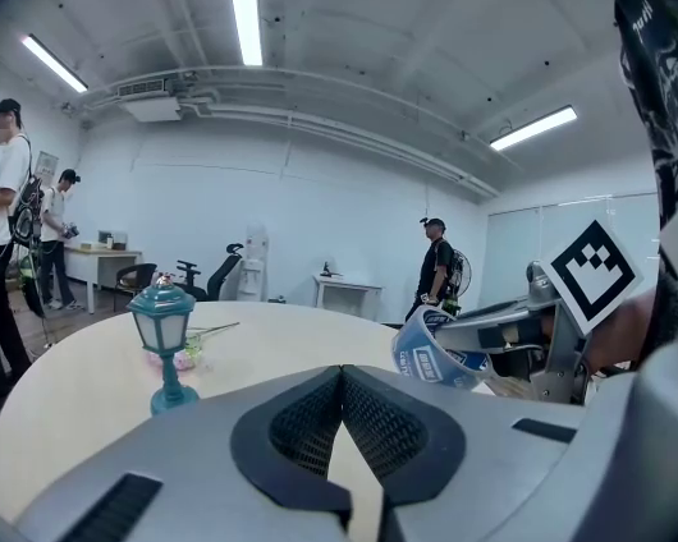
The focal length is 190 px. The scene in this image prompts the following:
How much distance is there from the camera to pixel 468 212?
11.641ft

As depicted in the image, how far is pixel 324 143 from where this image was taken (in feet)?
9.357

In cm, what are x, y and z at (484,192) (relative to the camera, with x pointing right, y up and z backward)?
(283.4, 155.0, -312.3)

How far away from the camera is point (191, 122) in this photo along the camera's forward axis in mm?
2296

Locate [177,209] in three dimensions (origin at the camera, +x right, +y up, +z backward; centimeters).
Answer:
(-246.1, 95.7, -237.1)

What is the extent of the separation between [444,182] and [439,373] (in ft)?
13.976

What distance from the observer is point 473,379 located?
0.131 m

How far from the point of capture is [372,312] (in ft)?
9.869

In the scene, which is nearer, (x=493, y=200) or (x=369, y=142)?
(x=369, y=142)

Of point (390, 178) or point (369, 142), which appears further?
point (390, 178)

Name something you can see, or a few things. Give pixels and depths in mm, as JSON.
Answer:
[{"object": "roll", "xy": [430, 350], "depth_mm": 148}, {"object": "small teal lantern", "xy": [165, 331], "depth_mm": 167}]

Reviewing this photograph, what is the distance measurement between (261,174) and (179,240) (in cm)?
160.3

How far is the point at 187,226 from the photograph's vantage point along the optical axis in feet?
7.971

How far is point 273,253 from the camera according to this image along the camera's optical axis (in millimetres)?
2743

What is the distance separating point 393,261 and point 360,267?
1.977ft

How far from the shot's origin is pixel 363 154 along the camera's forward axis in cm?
300.9

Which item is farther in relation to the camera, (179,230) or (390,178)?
(390,178)

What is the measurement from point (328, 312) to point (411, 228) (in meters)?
2.866
